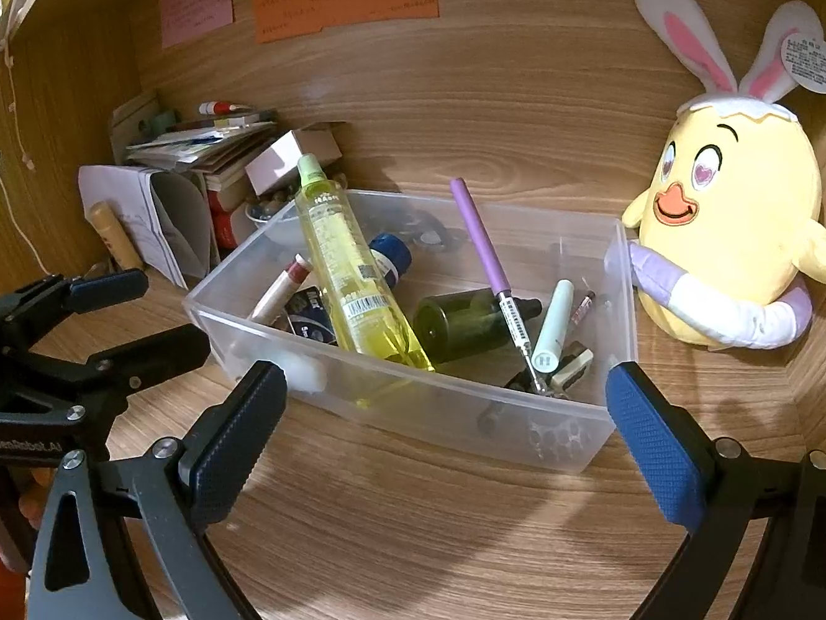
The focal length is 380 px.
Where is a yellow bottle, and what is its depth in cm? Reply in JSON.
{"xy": [369, 321], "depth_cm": 21.9}
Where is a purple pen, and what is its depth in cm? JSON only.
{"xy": [476, 229], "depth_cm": 25.5}
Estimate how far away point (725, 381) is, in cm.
21.1
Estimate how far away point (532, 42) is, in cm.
28.0
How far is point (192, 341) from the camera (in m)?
0.125
